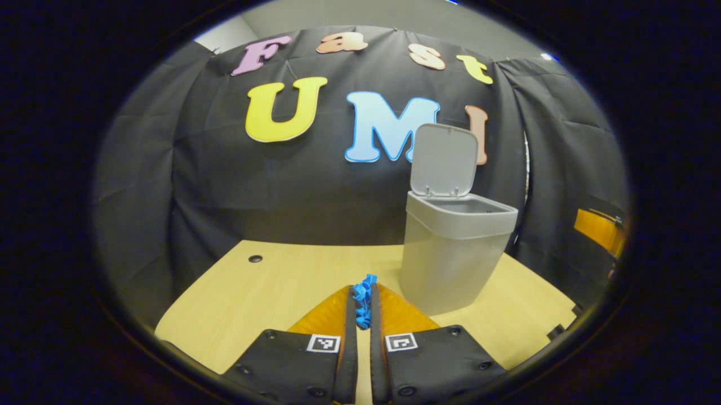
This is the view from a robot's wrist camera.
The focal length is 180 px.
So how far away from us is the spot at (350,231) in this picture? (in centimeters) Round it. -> Approximately 75 centimeters
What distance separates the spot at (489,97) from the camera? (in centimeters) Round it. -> Approximately 61 centimeters
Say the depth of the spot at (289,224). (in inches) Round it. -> Approximately 28 inches
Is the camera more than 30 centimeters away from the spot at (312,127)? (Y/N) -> Y
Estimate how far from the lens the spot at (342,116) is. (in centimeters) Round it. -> Approximately 61 centimeters
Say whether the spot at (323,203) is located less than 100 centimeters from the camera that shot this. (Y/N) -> Y
